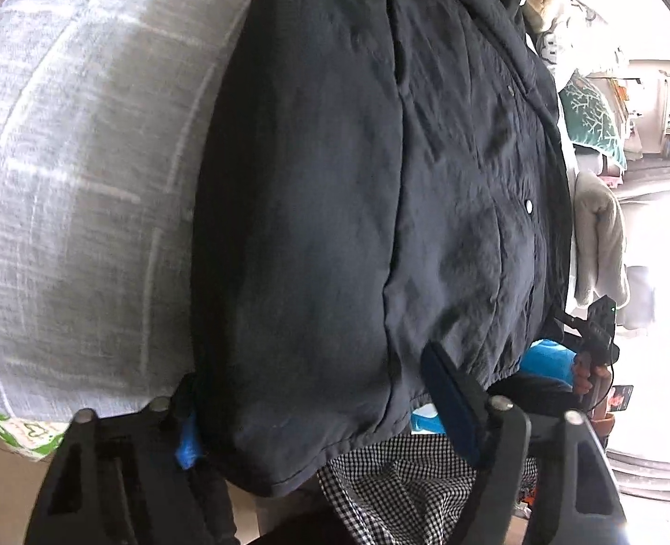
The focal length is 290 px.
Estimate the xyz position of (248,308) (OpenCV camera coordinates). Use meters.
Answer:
(-0.027, 0.011, 0.086)

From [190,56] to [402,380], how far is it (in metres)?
0.18

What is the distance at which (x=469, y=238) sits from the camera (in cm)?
15.9

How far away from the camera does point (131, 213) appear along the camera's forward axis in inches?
3.40

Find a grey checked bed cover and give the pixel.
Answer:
[69, 200]

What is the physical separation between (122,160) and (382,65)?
12.3 centimetres

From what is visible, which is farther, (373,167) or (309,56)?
(373,167)

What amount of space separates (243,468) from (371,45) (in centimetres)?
19.3

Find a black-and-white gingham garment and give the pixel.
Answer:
[415, 496]

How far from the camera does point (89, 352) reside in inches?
3.08

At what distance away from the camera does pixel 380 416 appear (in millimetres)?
119

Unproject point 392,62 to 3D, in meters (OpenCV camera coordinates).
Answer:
(0.030, -0.109, 0.119)

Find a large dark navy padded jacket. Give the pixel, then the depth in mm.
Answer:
[365, 209], 106 mm

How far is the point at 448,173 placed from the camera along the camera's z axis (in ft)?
0.47

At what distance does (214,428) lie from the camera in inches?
3.29

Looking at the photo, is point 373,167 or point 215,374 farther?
point 373,167

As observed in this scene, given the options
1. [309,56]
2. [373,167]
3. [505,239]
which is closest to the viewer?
[309,56]

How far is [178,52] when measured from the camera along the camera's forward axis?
0.277ft

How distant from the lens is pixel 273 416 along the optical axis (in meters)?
0.09

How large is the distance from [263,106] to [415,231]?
83 millimetres
